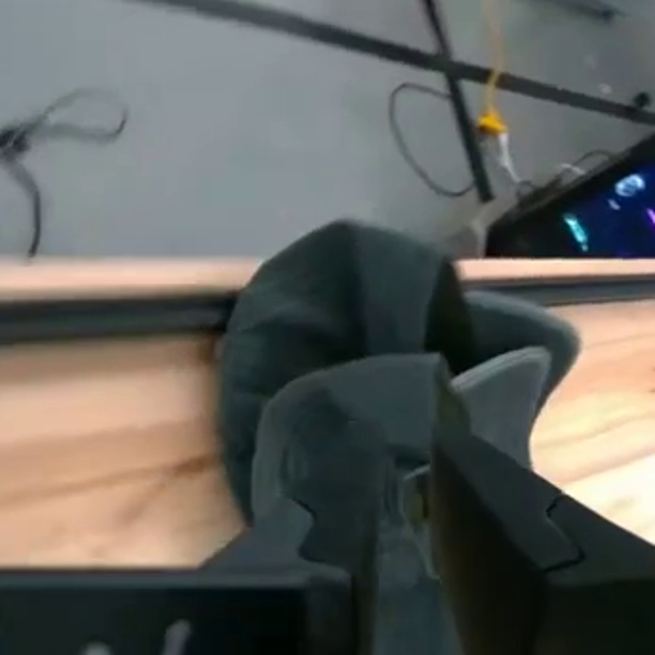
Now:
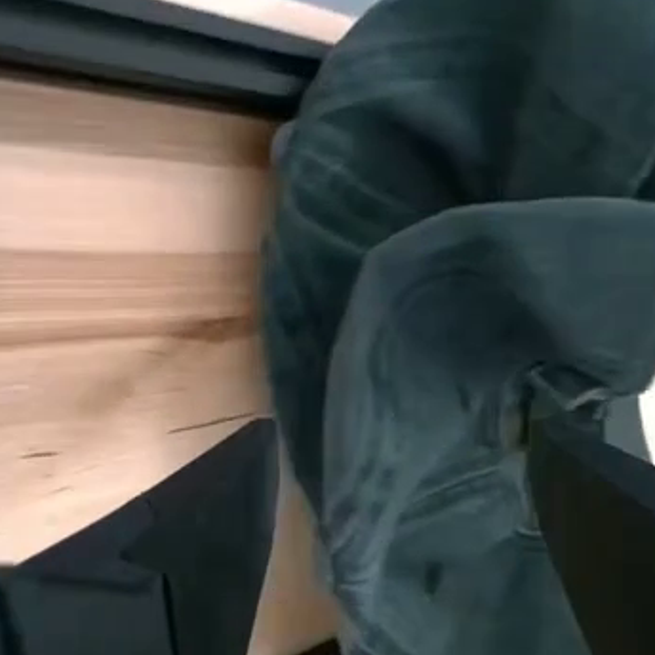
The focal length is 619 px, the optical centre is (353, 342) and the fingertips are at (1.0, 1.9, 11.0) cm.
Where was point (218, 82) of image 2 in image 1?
[167, 325]
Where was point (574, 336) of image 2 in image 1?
[387, 435]
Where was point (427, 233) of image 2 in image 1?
[292, 391]
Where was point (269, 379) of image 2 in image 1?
[232, 491]
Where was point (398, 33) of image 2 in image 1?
[276, 278]
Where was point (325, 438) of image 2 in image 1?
[255, 522]
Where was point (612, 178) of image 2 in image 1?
[406, 339]
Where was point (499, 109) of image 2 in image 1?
[343, 309]
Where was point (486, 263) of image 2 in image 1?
[327, 405]
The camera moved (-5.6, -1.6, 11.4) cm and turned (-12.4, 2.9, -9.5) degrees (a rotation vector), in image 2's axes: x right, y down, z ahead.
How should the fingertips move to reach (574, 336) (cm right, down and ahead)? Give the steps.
In image 1: (387, 435)
Lens distortion: small
Without the rotation = (387, 435) rotated by (12.4, -2.9, 9.5) degrees = (351, 303)
Shift in x = 351 - 574 = -223 px
Pixels from centre = 351 - 353 = -2 px
Depth = (focal length · move right - pixels from centre · move ahead) / shift = (619 · (-5.6) - (-2) · 11.4) / (-223) = (-3466.4 - (-22.8)) / (-223) = -3443.6 / (-223) = 15.4 cm
Right of the camera = (x - centre x) · depth / focal length = (574 - 353) · 15.4 / 619 = 5.5 cm
Down from the camera = (y - centre y) · depth / focal length = (336 - 342) · 15.4 / 619 = -0.1 cm
From the fingertips = (right, down, depth) - fingertips = (5.5, -0.1, 15.4) - (1.0, 1.9, 11.0) = (4.5, -2.0, 4.4) cm
Would the fingertips close on that exact spot? no
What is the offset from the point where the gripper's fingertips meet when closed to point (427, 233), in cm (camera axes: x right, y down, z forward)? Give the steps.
In image 1: (292, 391)
Lens distortion: small
Without the rotation = (292, 391) rotated by (12.4, -2.9, 9.5) degrees = (263, 243)
Shift in x = 263 - 427 = -164 px
Pixels from centre = 263 - 353 = -90 px
Depth = (focal length · move right - pixels from centre · move ahead) / shift = (619 · (-5.6) - (-90) · 11.4) / (-164) = (-3466.4 - (-1026)) / (-164) = -2440.4 / (-164) = 14.9 cm
Right of the camera = (x - centre x) · depth / focal length = (427 - 353) · 14.9 / 619 = 1.8 cm
Down from the camera = (y - centre y) · depth / focal length = (233 - 342) · 14.9 / 619 = -2.6 cm
From the fingertips = (right, down, depth) - fingertips = (1.8, -2.6, 14.9) - (1.0, 1.9, 11.0) = (0.8, -4.5, 3.9) cm
Would the fingertips close on that exact spot? no
